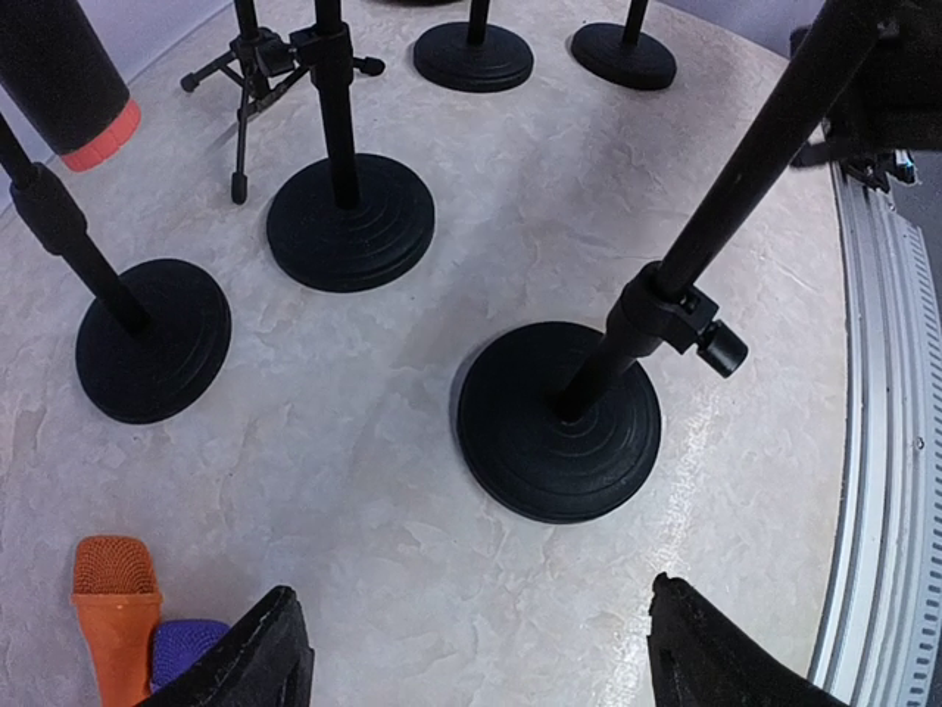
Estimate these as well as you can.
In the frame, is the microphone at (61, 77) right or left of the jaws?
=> left
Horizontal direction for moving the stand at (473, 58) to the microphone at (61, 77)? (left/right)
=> left
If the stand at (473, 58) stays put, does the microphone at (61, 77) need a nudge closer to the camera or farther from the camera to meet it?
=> farther
